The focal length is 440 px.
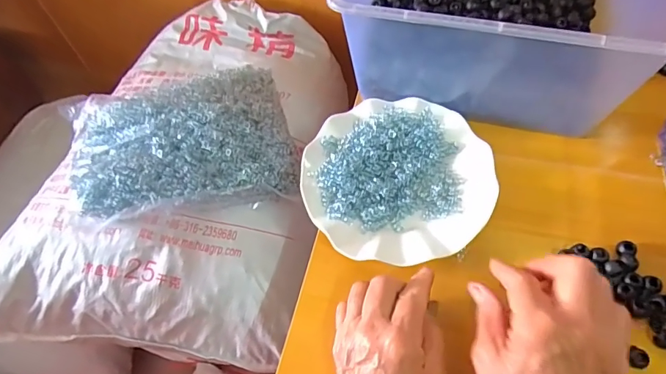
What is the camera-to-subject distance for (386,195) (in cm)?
42.5

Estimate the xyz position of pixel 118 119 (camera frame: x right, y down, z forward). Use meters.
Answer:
(-0.260, -0.081, 0.536)

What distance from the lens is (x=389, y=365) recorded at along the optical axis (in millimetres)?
299

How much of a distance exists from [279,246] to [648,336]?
36.3cm

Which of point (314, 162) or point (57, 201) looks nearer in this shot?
point (314, 162)

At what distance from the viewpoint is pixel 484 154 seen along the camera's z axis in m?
0.435

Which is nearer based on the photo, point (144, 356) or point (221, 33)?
point (221, 33)

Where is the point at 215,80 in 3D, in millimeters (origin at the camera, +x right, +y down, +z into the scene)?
(-151, -136, 565)

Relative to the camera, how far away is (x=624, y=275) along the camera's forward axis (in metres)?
0.379

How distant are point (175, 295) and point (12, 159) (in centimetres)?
58.8

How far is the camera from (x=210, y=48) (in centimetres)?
69.4

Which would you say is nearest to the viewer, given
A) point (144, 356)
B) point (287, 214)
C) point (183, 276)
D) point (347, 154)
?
point (347, 154)

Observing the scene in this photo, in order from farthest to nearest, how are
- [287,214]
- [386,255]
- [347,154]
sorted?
[287,214], [347,154], [386,255]

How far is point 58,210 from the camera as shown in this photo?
0.520m

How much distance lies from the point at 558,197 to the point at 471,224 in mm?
103

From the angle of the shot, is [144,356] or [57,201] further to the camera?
[144,356]

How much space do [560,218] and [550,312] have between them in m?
0.179

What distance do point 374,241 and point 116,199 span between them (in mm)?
304

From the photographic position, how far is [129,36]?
115.1cm

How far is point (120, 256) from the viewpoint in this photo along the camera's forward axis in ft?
1.634

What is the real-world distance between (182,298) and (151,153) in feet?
0.556

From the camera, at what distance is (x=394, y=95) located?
18.65 inches

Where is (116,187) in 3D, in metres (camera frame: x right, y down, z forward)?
(-0.246, 0.000, 0.504)
